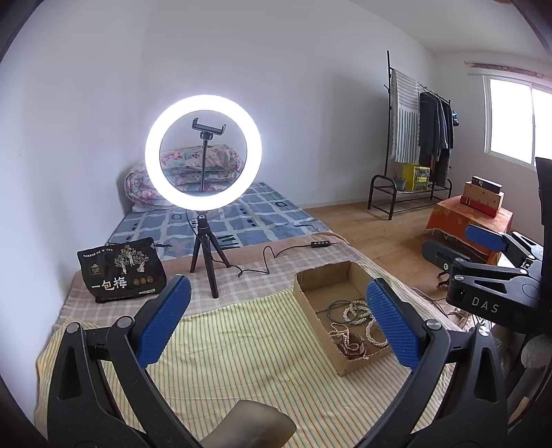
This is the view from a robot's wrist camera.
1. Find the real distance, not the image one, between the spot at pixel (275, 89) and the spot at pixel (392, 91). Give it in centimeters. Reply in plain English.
In the real scene, the spot at pixel (275, 89) and the spot at pixel (392, 91) are separated by 110.5 cm, point to point.
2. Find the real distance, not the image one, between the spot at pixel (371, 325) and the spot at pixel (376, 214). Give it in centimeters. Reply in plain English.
In the real scene, the spot at pixel (371, 325) and the spot at pixel (376, 214) are separated by 175.7 cm, point to point.
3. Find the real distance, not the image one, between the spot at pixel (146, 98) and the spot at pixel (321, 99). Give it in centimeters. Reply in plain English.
In the real scene, the spot at pixel (146, 98) and the spot at pixel (321, 99) are separated by 150.9 cm, point to point.
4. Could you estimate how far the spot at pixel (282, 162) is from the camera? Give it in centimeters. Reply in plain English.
The spot at pixel (282, 162) appears at a camera distance of 182.5 cm.
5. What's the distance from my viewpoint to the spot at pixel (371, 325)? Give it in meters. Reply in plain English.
Looking through the camera, the spot at pixel (371, 325) is about 0.365 m away.
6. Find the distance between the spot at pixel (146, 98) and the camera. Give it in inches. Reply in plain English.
The camera is separated from the spot at pixel (146, 98) by 48.1 in.
